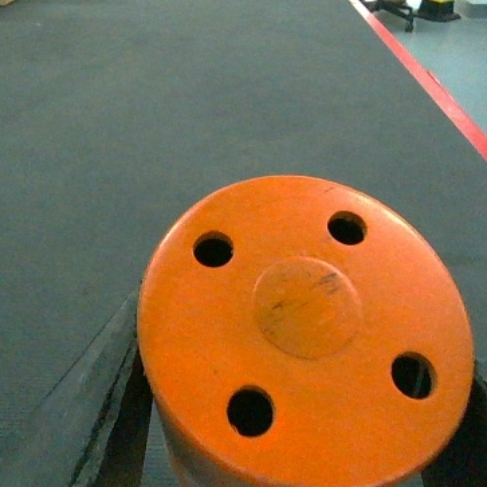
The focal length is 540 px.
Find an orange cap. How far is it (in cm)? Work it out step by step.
Pixel: (307, 346)
Opposite edges: (138, 329), (470, 332)
Apparent size = sqrt((470 - 138)^2 + (332 - 329)^2) = 332 px
Actual size: about 4.4 cm
Depth = focal length * actual size / apparent size = 540 * 4.4 / 332 = 7.2 cm
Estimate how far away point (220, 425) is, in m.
0.064
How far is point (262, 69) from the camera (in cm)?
84.1
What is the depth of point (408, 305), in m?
0.072
